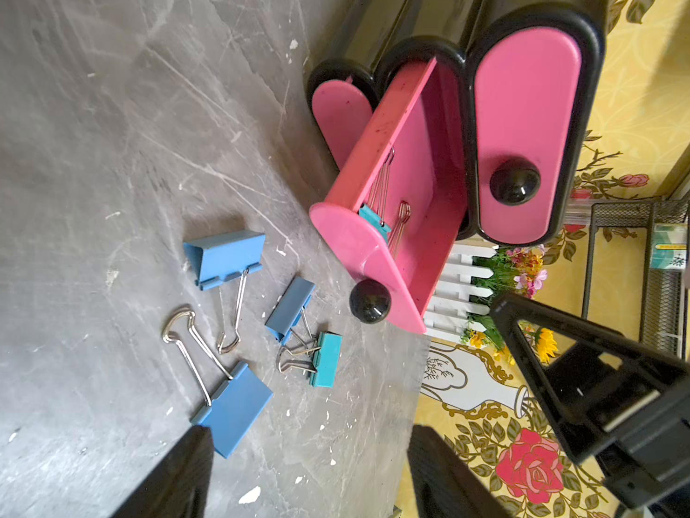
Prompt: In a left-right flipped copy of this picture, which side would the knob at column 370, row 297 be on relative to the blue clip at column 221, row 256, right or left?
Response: Left.

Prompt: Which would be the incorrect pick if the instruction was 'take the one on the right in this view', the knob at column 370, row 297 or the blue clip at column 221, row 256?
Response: The blue clip.

